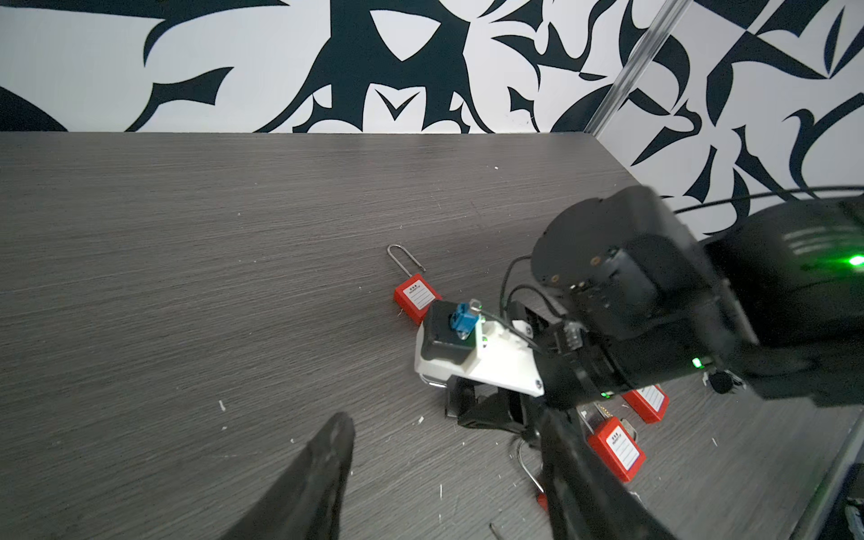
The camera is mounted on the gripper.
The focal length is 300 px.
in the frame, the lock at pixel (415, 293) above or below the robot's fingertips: above
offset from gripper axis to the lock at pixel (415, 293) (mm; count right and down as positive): [-29, 109]
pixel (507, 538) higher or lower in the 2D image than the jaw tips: lower
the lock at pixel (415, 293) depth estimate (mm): 360
